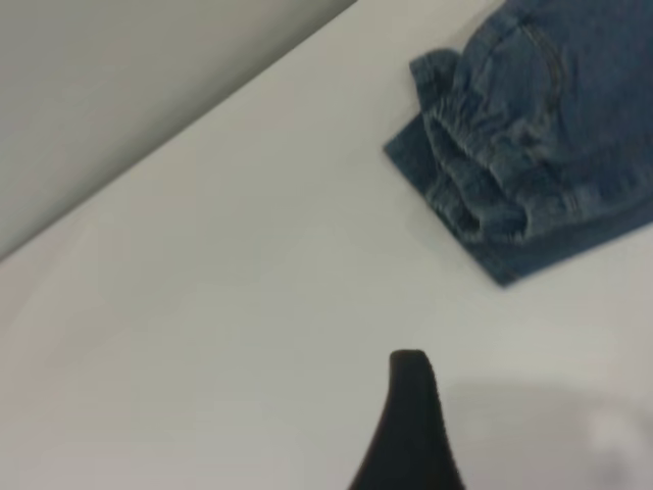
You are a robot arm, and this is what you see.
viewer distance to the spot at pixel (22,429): 61.3 cm
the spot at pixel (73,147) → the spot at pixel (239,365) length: 27.8 cm
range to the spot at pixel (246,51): 65.0 cm
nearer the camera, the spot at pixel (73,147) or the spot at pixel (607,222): The spot at pixel (607,222)
